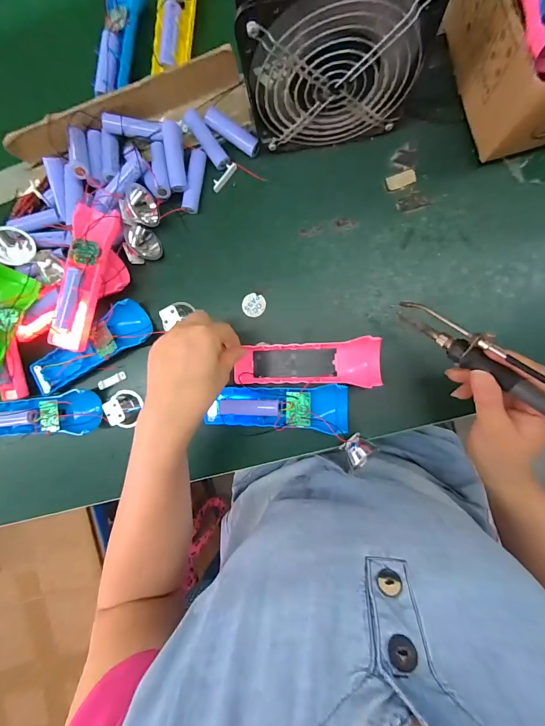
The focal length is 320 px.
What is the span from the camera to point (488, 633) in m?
0.17

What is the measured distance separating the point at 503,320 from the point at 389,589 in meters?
0.29

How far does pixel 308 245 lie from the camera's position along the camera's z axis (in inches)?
14.09

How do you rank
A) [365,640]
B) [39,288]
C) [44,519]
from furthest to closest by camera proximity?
[44,519] > [39,288] > [365,640]

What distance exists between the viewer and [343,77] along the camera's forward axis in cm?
26.5

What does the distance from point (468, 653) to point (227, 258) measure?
37.7 cm

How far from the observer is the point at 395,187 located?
1.124 ft

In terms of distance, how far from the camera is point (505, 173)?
1.069ft

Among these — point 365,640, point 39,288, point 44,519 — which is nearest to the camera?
point 365,640

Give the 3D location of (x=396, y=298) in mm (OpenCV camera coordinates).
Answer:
(133, -69, 343)

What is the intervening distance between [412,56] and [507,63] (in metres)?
0.08

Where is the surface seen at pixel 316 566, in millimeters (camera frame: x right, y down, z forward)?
(29, 133, 208)

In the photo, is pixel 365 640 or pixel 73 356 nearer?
pixel 365 640

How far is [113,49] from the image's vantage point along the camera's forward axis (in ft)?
1.16

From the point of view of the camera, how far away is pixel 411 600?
7.49 inches

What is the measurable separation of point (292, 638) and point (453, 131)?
18.23 inches

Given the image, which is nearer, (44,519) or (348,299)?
(348,299)

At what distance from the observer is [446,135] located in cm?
33.6

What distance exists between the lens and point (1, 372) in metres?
0.38

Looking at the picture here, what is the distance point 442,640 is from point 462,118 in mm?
448

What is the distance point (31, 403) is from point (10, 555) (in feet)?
1.57

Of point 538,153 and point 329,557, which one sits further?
point 538,153

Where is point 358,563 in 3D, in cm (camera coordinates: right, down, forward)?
(5.6, 13.1, 20.9)
